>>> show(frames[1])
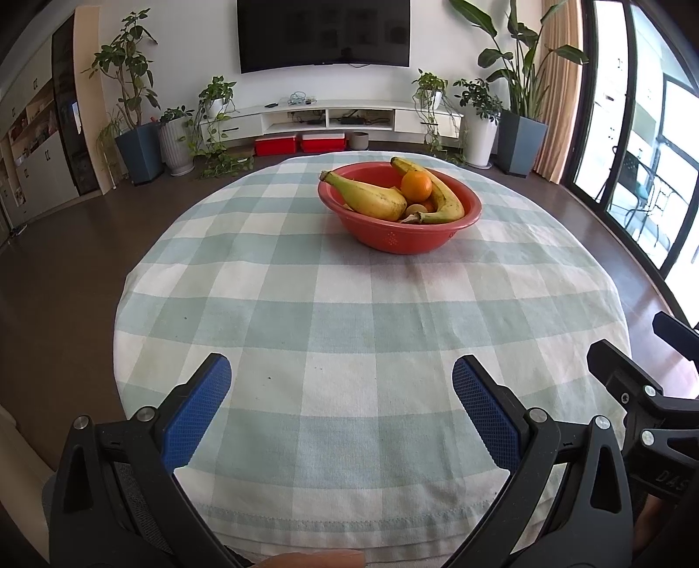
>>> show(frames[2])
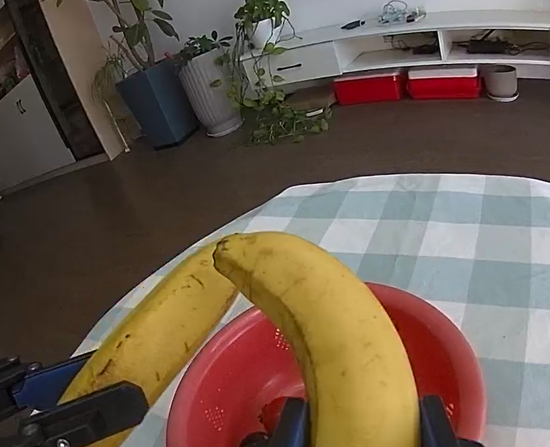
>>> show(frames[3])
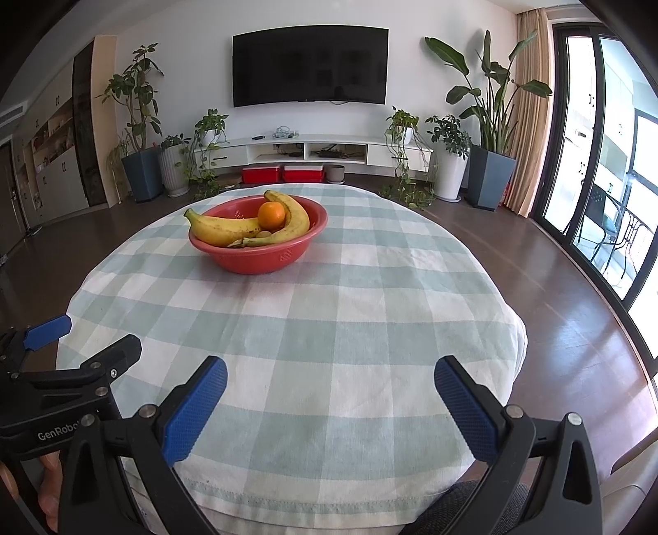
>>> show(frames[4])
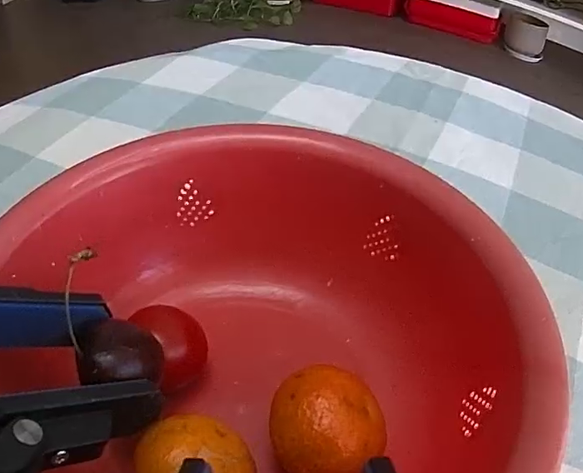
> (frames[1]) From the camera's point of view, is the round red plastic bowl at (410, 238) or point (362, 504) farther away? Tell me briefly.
The round red plastic bowl at (410, 238), I'd say.
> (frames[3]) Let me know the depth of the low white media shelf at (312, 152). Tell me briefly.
Roughly 78.1 inches.
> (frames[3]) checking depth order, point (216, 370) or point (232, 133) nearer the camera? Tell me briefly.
Point (216, 370), by the look of it.
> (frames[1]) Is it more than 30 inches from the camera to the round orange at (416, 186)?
no
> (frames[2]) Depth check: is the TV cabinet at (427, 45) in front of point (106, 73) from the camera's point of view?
yes
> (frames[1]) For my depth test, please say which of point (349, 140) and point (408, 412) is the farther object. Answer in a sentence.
The more distant is point (349, 140).
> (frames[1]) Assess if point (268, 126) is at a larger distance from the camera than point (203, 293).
yes
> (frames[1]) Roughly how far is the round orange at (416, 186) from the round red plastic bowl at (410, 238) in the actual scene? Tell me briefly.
Around 3.4 inches.
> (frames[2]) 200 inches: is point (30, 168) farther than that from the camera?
no
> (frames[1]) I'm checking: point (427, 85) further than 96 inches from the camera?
no
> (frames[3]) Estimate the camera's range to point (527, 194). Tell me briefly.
Close to 68.1 inches.
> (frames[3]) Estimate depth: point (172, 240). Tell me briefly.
Maybe 14.7 inches.
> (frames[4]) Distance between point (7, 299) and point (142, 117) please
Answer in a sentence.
The distance is about 8.4 inches.
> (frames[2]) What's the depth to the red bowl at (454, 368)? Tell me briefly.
7.9 inches, roughly.
